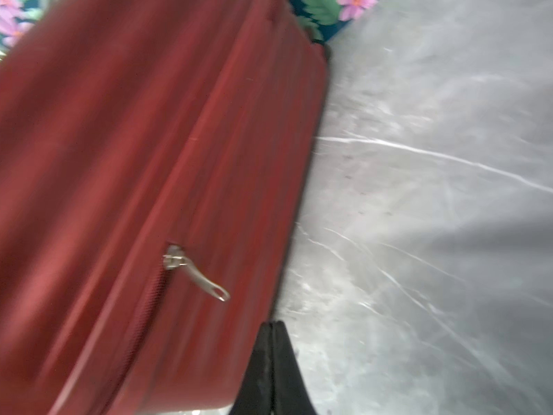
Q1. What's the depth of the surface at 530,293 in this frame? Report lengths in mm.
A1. 124 mm

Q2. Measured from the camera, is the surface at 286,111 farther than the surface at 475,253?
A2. Yep

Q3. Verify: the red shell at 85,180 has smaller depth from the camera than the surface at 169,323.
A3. Yep

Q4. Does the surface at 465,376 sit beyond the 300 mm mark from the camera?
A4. Nope

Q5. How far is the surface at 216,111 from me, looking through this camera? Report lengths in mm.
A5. 180 mm

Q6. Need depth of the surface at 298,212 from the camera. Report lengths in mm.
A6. 275 mm

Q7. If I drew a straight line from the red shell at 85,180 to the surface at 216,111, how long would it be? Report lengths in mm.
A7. 98 mm

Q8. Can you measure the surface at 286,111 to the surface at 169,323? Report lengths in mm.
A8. 210 mm

